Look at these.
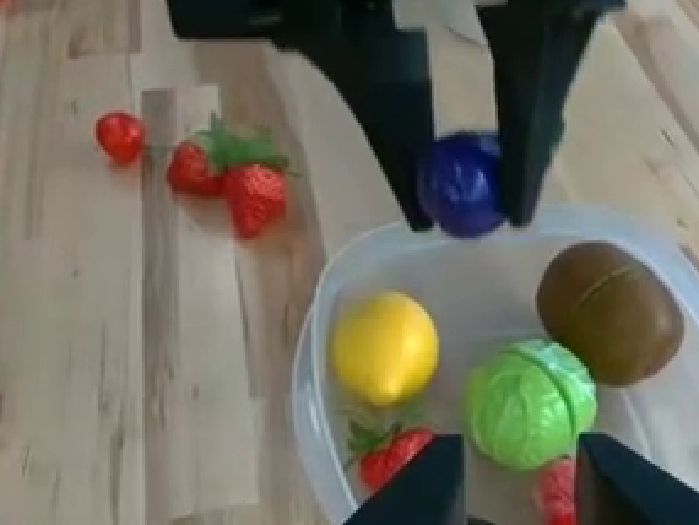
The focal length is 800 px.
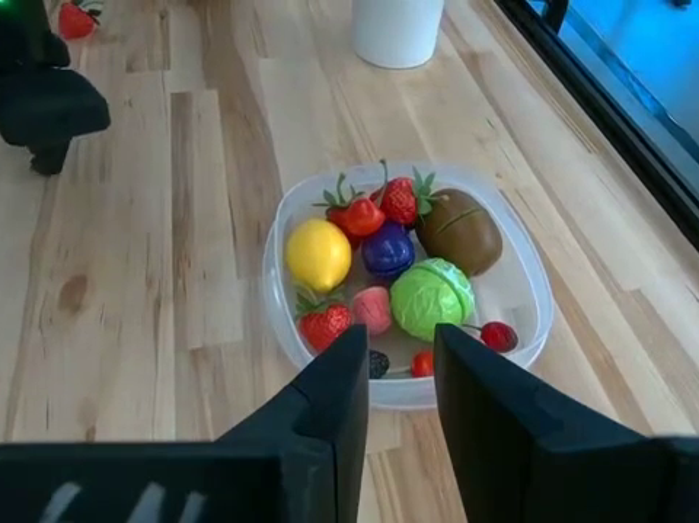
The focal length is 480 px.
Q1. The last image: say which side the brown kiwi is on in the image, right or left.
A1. right

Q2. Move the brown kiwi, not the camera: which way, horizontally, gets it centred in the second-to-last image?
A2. left

